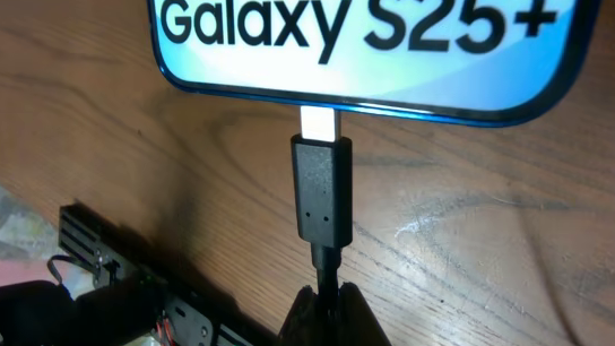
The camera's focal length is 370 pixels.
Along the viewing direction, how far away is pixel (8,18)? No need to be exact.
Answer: approximately 22 inches
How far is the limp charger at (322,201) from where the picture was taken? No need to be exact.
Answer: approximately 3 inches
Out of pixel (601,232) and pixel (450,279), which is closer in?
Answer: pixel (601,232)
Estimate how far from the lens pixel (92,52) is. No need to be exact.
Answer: approximately 18 inches
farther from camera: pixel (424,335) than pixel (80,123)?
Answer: no
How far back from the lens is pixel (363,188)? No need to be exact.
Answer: approximately 11 inches
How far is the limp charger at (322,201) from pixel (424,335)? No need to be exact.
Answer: approximately 9 inches
